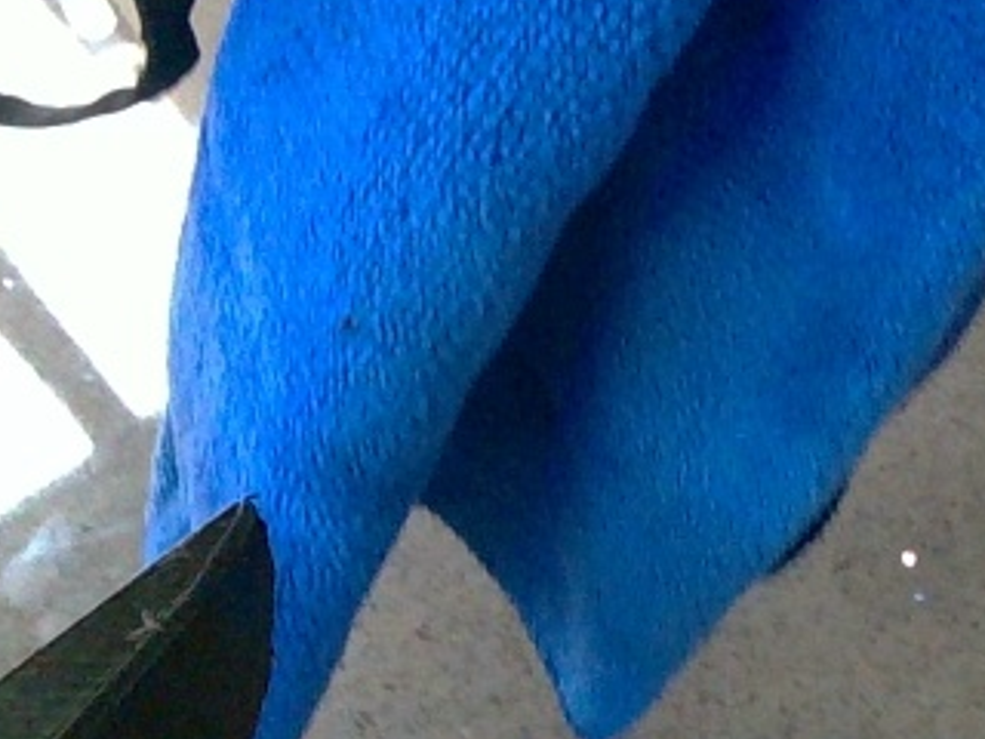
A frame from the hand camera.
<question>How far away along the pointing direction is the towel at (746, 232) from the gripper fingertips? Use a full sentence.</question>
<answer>The axial distance from the jaws to the towel at (746, 232) is 2.0 inches.</answer>
